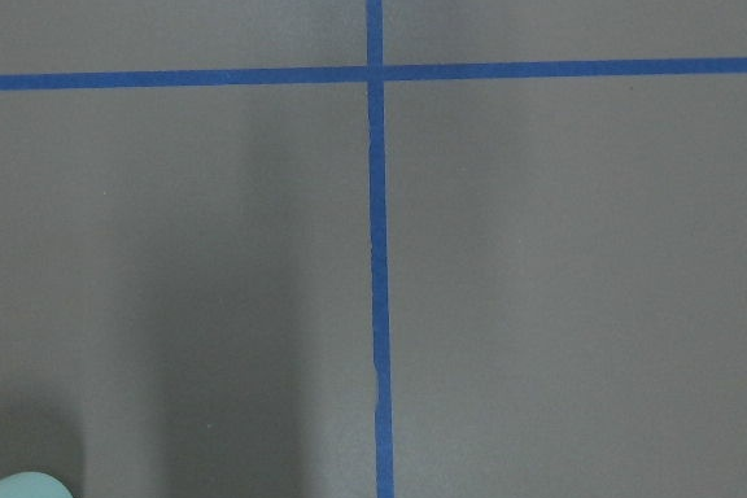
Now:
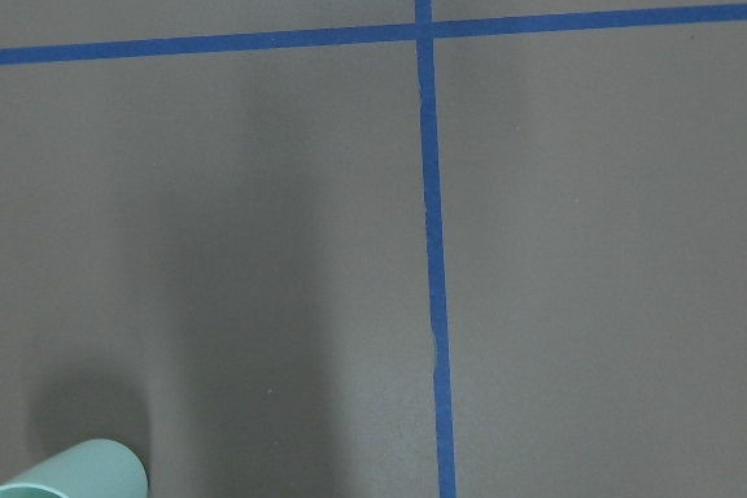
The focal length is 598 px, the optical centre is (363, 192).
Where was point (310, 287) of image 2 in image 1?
[255, 320]
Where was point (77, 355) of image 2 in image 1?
[14, 384]
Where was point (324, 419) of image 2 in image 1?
[263, 456]
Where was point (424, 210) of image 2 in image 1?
[370, 247]
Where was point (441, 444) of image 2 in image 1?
[380, 484]
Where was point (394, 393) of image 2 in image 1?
[335, 430]
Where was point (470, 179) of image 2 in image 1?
[415, 217]
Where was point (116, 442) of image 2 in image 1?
[46, 475]
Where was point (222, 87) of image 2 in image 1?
[177, 120]
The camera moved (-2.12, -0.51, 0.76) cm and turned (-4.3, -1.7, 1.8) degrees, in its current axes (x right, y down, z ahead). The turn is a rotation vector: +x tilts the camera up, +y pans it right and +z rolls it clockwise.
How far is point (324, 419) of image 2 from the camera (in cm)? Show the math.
Match in image 1: (263, 456)
Lens distortion: small
With the camera's turn undone = (263, 456) rotated by (4.3, 1.7, -1.8) degrees = (291, 406)
Shift in x = 291 − 324 = -33 px
Pixels from centre = 291 − 363 = -72 px
Depth = (focal length × move right − pixels from centre × move ahead) / shift = (598 × (-2.12) − (-72) × 0.76) / (-33) = (-1267.76 − (-54.72)) / (-33) = -1213.04 / (-33) = 36.8 cm
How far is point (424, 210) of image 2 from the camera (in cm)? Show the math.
Match in image 1: (370, 247)
Lens distortion: small
With the camera's turn undone = (370, 247) rotated by (4.3, 1.7, -1.8) degrees = (389, 201)
Shift in x = 389 − 424 = -35 px
Pixels from centre = 389 − 363 = 26 px
Depth = (focal length × move right − pixels from centre × move ahead) / shift = (598 × (-2.12) − 26 × 0.76) / (-35) = (-1267.76 − 19.76) / (-35) = -1287.52 / (-35) = 36.8 cm
